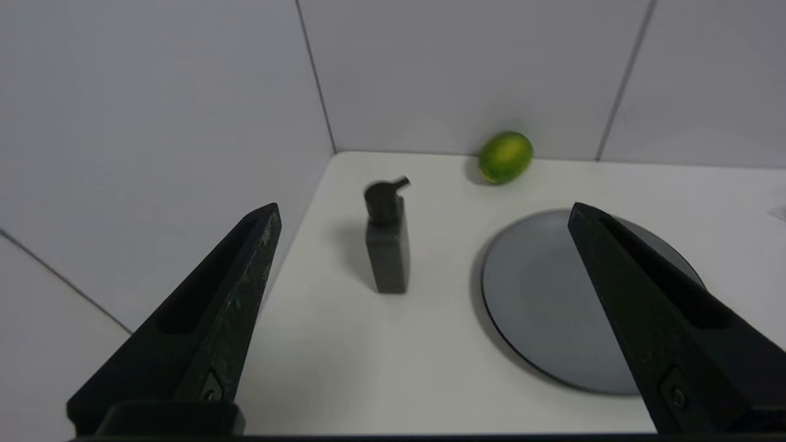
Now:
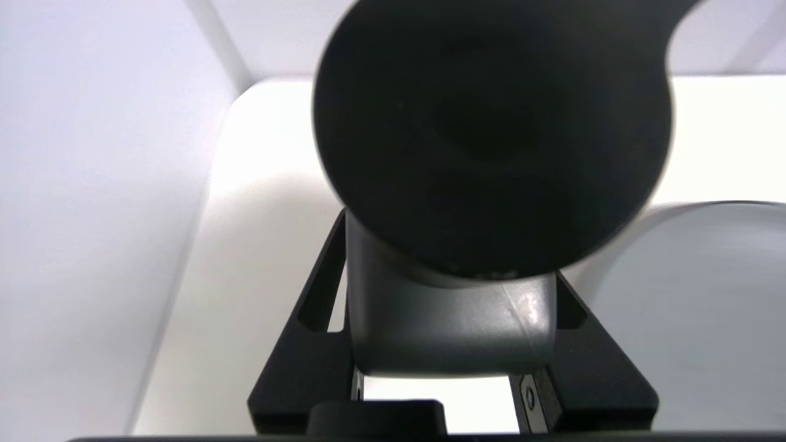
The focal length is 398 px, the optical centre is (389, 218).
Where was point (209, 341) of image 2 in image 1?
[320, 258]
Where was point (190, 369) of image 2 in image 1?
[309, 269]
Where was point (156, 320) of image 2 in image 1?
[293, 247]
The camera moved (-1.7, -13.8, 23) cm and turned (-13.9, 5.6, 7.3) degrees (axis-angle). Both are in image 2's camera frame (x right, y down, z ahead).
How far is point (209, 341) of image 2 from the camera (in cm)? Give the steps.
Match in image 1: (320, 258)
Lens distortion: small
Corrected for the turn = (320, 258) rotated by (13.9, -5.6, -7.3) degrees = (278, 172)
Shift in y = 172 - 341 = -169 px
Pixels from centre = 172 - 218 = -46 px
Depth = (focal length * move down - pixels from centre * move ahead) / shift = (398 * (-13.8) - (-46) * 23) / (-169) = (-5492.4 - (-1058)) / (-169) = -4434.4 / (-169) = 26.2 cm
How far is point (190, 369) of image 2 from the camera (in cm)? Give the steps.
Match in image 1: (309, 269)
Lens distortion: small
Corrected for the turn = (309, 269) rotated by (13.9, -5.6, -7.3) degrees = (269, 185)
Shift in y = 185 - 369 = -184 px
Pixels from centre = 185 - 218 = -33 px
Depth = (focal length * move down - pixels from centre * move ahead) / shift = (398 * (-13.8) - (-33) * 23) / (-184) = (-5492.4 - (-759)) / (-184) = -4733.4 / (-184) = 25.7 cm
